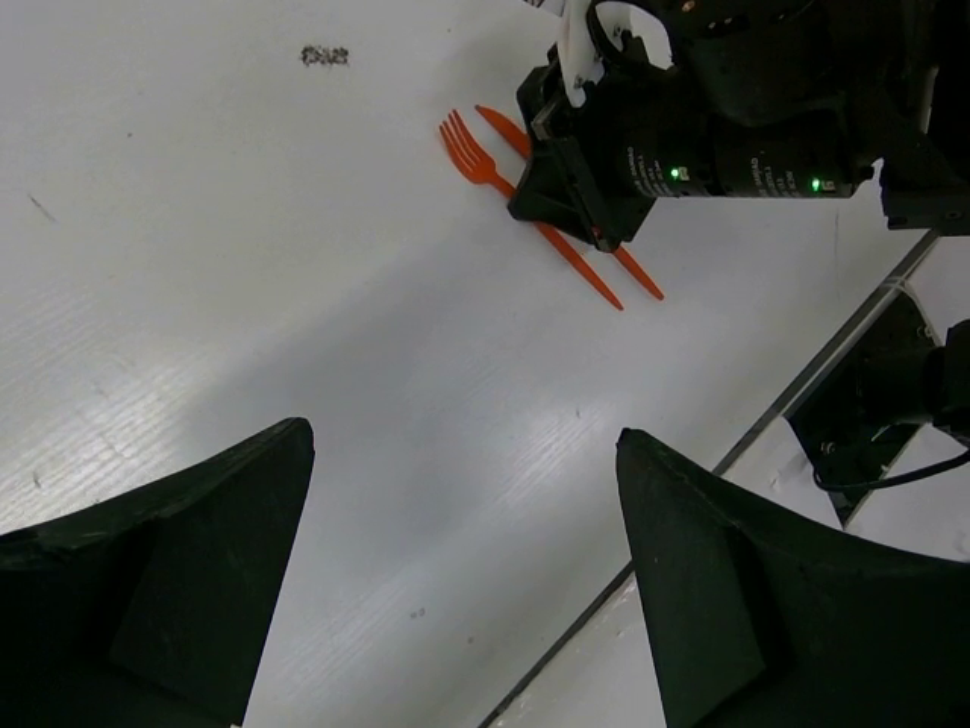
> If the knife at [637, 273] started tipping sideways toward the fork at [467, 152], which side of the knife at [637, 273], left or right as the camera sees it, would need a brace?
Left.
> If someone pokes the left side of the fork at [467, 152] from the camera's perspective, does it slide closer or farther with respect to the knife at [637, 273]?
Closer.
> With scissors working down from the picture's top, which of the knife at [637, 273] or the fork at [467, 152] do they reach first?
The fork.
